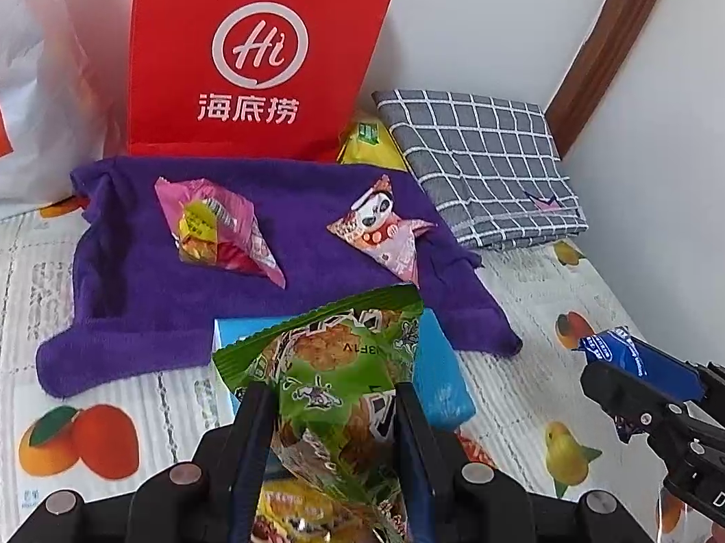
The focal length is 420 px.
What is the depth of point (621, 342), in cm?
16.7
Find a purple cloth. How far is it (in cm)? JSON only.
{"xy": [148, 310], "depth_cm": 29.5}
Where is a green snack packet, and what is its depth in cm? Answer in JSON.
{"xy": [334, 363], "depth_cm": 11.3}
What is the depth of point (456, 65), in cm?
52.2
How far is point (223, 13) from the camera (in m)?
0.284
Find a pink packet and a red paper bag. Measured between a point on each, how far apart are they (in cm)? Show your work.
Pink packet: pixel (212, 224), depth ≈ 28.1 cm
Red paper bag: pixel (254, 20), depth ≈ 29.7 cm
Gap in the image plane ≈ 18.0 cm
Depth gap = 29.7 − 28.1 = 1.6 cm
Distance = √(gap in the image plane² + depth gap²) = √(18.0² + 1.6²) = 18.1 cm
